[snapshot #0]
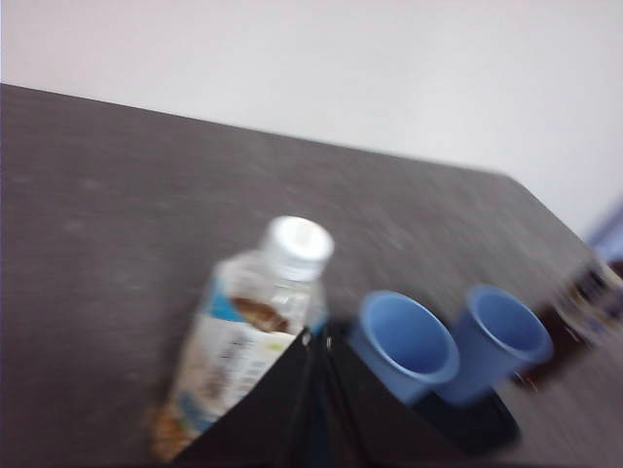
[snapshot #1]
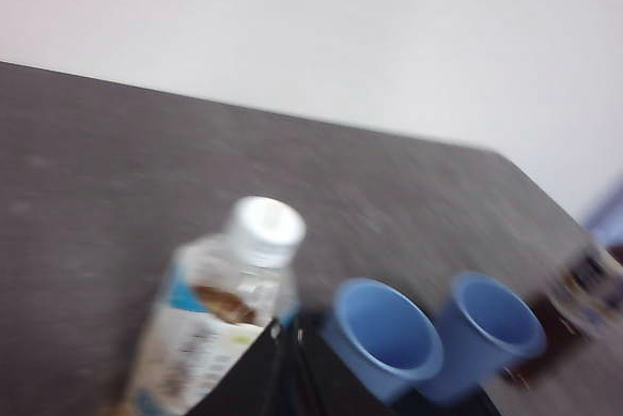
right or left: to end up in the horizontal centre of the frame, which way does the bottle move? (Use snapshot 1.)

Left.

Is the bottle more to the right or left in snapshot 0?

Right.

